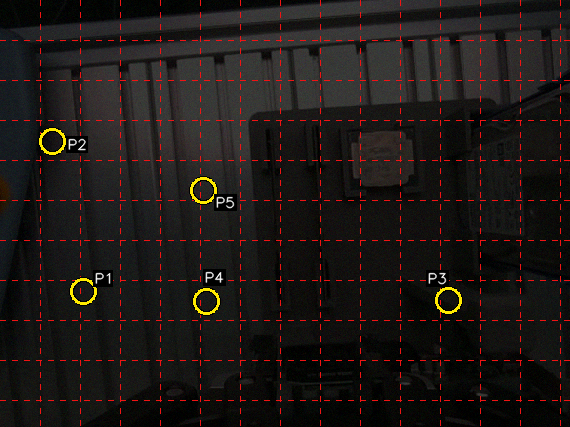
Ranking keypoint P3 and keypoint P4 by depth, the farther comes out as keypoint P4.
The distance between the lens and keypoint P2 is 35.0 centimetres.
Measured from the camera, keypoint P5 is 35.1 centimetres away.
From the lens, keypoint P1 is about 35.0 centimetres away.
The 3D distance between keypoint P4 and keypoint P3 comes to 19.3 centimetres.
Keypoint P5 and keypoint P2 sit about 13.3 centimetres from each other.
